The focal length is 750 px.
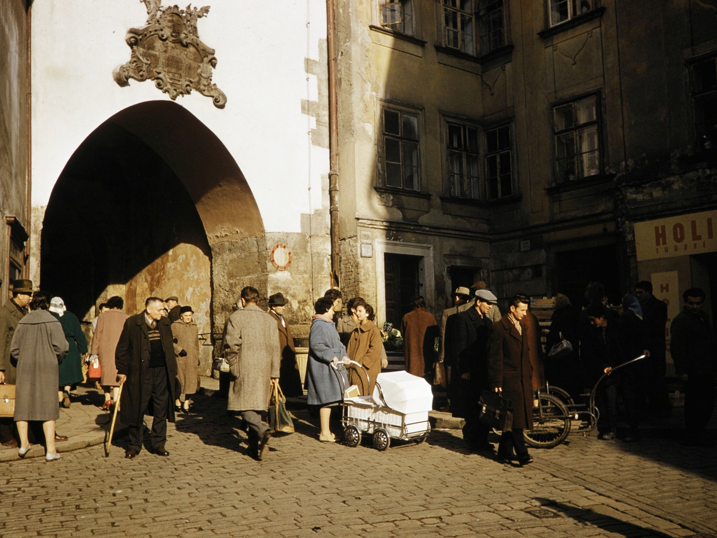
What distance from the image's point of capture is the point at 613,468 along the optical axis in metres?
6.97

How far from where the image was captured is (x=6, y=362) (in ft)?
27.1

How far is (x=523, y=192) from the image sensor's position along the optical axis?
16.7m

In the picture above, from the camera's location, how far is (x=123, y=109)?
12784mm

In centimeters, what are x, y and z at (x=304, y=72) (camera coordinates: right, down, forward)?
(-107, -391, 1500)

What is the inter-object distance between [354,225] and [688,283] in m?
6.25

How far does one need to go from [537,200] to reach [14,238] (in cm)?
1066

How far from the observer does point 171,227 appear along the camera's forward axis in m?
17.0

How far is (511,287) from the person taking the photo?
55.5 ft

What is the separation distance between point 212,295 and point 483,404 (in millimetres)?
9186

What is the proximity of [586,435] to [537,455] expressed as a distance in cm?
131

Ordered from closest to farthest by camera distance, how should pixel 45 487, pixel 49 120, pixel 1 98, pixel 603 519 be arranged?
pixel 603 519, pixel 45 487, pixel 1 98, pixel 49 120

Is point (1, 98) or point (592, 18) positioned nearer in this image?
point (1, 98)

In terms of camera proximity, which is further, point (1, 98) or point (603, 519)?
point (1, 98)

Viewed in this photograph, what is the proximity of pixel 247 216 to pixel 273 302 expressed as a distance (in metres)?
5.51

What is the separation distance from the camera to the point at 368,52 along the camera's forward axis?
615 inches

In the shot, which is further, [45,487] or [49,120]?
[49,120]

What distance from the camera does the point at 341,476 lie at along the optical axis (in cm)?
670

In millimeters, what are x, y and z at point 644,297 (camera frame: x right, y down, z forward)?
(3760, 371, 9957)

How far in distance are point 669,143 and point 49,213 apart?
14.4m

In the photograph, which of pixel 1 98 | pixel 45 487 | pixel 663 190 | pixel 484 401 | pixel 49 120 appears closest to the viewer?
pixel 45 487

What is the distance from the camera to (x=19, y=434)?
766 centimetres

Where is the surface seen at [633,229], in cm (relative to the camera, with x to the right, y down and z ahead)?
(529, -75, 1456)
